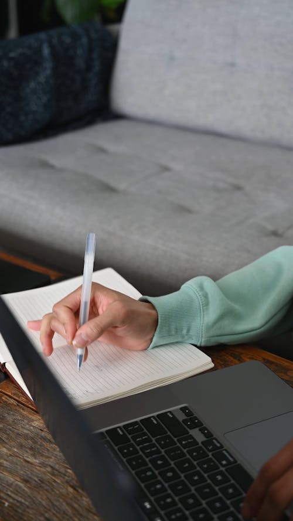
From where the camera is, is the spot at pixel (140, 431) the more distant one compared to the spot at pixel (256, 289)? (yes/no)
No
i need the depth for the white pen
It's 38.0 inches away.
For the log: distance between the white pen near (85, 289) and the spot at pixel (256, 289)?
Around 10.4 inches.
How far is it from the spot at pixel (140, 431) over to the spot at pixel (251, 242)?
Somewhere around 22.8 inches.
Where along the depth axis is the spot at pixel (199, 341), counting from the camera?
41.6 inches.
how far away is the spot at pixel (251, 242) from the camera in this shot
It's 55.8 inches away.
